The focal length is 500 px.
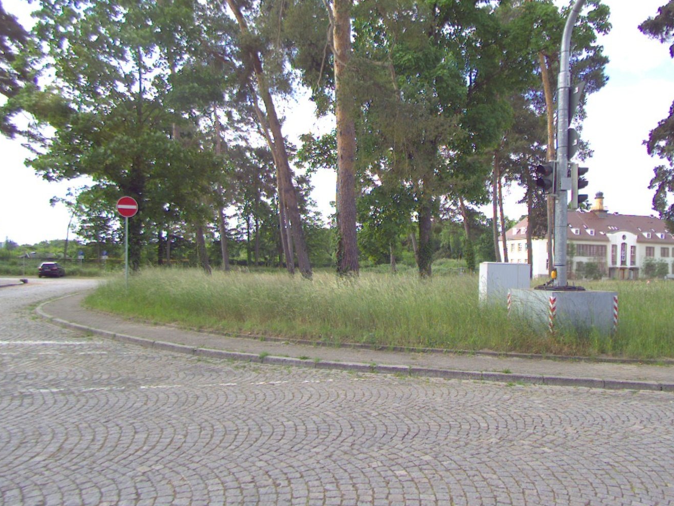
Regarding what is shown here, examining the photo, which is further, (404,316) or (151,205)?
(151,205)

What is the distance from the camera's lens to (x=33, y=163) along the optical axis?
1686 cm

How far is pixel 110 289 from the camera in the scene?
1600 centimetres

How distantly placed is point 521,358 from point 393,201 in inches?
518

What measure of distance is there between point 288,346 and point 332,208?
21.0 ft

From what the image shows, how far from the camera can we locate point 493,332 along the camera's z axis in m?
9.17

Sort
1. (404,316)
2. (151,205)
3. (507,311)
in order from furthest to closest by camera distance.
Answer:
1. (151,205)
2. (404,316)
3. (507,311)

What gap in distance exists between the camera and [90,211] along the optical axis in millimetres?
80229

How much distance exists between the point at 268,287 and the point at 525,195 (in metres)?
48.5

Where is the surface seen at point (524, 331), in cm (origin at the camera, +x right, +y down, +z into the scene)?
(337, 135, 896)

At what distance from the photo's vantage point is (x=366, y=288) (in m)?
11.2

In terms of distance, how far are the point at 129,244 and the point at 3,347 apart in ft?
38.1

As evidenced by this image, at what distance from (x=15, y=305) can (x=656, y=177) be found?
70684mm

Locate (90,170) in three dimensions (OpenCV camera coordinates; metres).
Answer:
(-9.18, -2.94, 18.76)

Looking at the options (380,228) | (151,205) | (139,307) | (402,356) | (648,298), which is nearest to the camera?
(402,356)

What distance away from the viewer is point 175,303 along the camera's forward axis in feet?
41.2

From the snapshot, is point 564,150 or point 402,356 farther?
point 564,150

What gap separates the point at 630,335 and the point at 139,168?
17.3 m

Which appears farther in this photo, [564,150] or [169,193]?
[169,193]

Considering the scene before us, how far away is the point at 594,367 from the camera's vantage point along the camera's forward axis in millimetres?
7809

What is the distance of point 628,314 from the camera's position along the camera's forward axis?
1075 cm

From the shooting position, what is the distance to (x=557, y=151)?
32.1 feet

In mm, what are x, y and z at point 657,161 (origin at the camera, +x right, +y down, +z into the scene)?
(40421, -11068, 63309)
